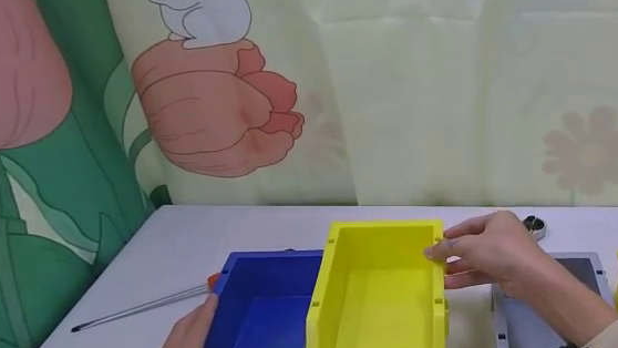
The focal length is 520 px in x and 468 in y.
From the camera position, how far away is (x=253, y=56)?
28.36 inches

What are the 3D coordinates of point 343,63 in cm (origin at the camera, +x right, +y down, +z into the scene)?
(4.3, -15.4, 66.4)

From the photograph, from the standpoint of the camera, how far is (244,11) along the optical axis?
680 mm

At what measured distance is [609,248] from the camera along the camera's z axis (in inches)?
24.65

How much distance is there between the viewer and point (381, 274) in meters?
0.602

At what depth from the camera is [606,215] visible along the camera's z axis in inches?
27.14

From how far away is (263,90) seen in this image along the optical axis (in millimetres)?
750

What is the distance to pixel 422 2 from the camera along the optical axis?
0.598 m

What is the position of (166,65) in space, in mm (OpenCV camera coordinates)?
(-175, -155, 738)

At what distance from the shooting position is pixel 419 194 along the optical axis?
2.522ft

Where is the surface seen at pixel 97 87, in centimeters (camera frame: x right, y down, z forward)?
(-27.2, -13.0, 79.7)

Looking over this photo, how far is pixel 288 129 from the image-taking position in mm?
788
